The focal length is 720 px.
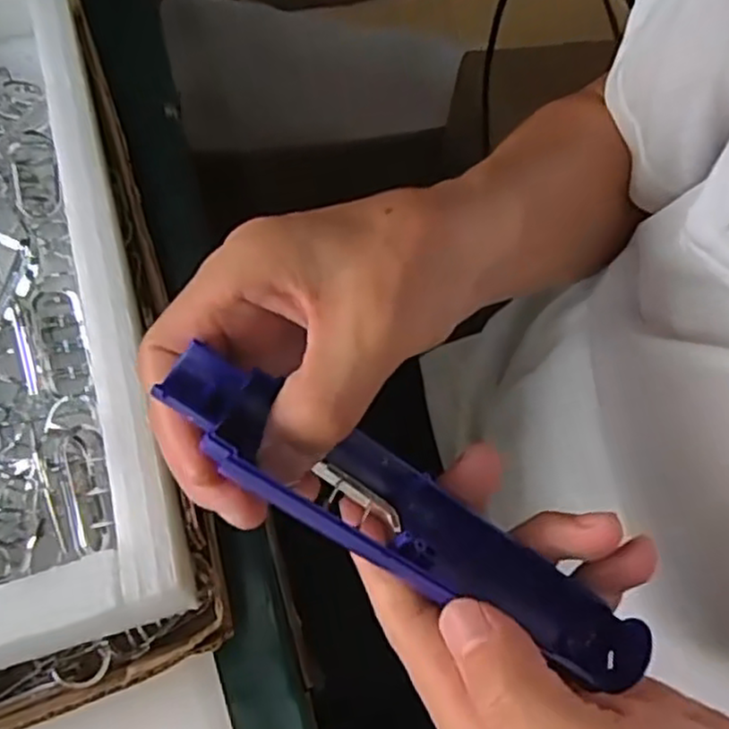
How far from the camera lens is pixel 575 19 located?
104.3 centimetres

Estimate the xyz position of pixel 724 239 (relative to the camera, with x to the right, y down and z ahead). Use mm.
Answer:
(138, -48, 276)

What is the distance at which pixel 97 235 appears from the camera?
12.37 inches

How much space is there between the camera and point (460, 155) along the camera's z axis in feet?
2.849

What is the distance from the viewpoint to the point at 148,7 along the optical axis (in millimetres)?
1059

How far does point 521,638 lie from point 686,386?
0.143m

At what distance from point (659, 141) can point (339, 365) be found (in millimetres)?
238

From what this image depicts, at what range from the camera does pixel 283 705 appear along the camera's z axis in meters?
0.315

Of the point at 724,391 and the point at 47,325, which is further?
the point at 47,325

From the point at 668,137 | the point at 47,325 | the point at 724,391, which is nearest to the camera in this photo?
the point at 724,391

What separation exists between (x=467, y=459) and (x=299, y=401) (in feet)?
0.208

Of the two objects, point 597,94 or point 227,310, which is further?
point 597,94

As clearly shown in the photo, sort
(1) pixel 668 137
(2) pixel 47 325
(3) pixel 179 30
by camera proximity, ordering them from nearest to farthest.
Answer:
(2) pixel 47 325
(1) pixel 668 137
(3) pixel 179 30

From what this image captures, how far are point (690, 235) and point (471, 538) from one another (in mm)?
156

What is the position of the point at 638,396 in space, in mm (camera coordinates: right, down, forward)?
(118, 14, 310)

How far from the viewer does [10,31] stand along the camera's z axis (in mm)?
394

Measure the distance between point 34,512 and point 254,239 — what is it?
13.8 centimetres

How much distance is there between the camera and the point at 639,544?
0.783 feet

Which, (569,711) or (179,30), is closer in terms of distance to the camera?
(569,711)

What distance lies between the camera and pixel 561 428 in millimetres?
385

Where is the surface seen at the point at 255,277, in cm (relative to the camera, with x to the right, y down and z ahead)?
(-3.4, -2.8, 22.6)

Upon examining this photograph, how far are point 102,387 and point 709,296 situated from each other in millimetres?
251

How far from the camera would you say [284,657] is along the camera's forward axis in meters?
0.324
